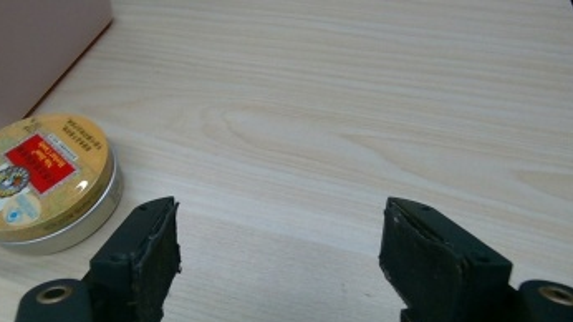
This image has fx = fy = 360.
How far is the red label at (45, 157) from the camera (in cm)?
15.9
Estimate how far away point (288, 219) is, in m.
0.171
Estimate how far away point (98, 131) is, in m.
0.173
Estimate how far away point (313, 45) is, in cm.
24.9
